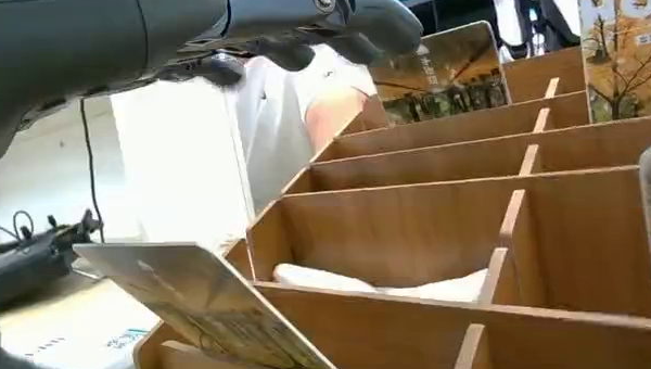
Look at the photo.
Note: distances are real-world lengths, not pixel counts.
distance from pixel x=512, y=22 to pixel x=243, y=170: 160.3 cm
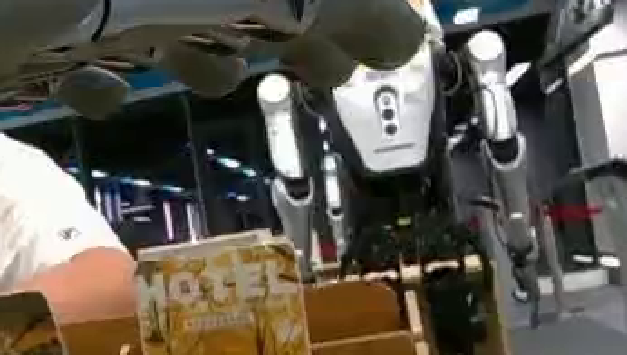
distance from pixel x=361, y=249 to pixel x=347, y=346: 209.2 cm
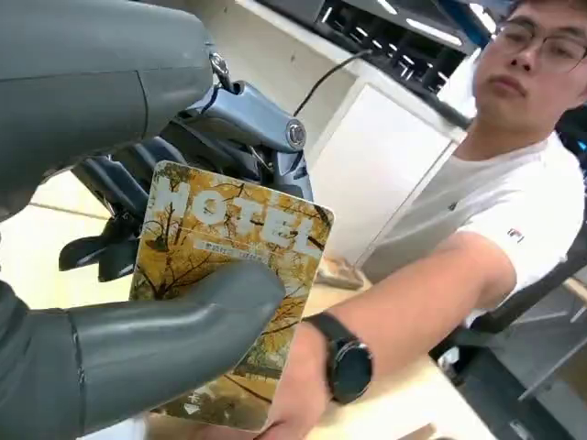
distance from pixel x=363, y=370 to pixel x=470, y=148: 49.2 cm
